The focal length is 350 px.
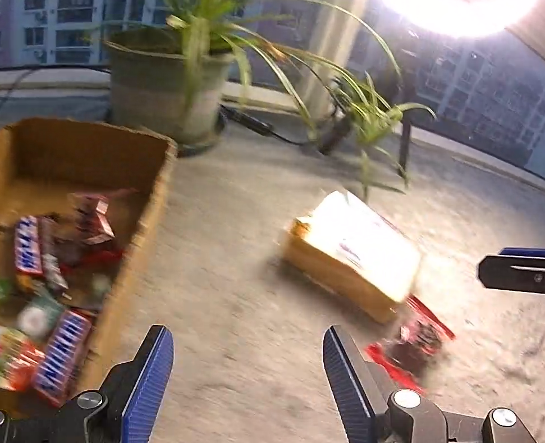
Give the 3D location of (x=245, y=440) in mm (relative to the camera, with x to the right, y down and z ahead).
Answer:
(-14, 127, 172)

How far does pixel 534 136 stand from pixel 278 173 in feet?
2.503

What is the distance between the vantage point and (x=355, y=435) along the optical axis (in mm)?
71

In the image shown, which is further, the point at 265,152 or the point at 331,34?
the point at 331,34

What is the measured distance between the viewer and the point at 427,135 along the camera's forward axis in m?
0.643

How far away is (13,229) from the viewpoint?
0.225m

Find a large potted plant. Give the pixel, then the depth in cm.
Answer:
(165, 95), 31.5 cm

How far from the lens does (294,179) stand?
39.6cm

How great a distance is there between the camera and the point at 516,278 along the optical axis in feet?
0.502

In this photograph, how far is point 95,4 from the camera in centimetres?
40.2

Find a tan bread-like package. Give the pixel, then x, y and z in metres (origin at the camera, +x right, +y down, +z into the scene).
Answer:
(353, 258), at (0.064, 0.029, 0.268)

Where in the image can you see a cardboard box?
[142,219]

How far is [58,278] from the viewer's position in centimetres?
19.5

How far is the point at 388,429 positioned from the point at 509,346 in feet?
1.064

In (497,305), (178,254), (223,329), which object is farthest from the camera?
(497,305)

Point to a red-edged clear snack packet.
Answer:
(415, 348)

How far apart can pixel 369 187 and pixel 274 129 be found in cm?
15.3

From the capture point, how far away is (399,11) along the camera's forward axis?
347mm

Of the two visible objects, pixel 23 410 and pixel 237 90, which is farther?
pixel 237 90

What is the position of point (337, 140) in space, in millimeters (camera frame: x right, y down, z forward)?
(89, -110, 457)

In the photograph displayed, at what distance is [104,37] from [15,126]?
0.447 ft
